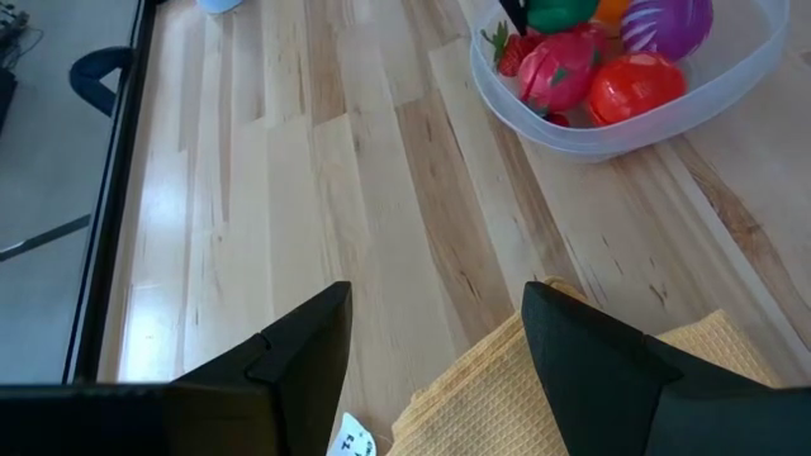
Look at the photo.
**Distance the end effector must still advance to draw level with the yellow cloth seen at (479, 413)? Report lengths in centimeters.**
Looking down the gripper's axis, the fingertips are behind the yellow cloth seen at (479, 413) by 7.2 cm.

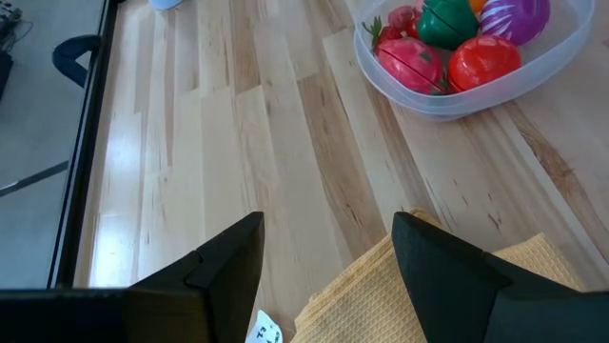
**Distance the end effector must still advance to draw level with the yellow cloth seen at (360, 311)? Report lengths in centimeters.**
Looking down the gripper's axis, the fingertips are behind the yellow cloth seen at (360, 311) by 7.3 cm.

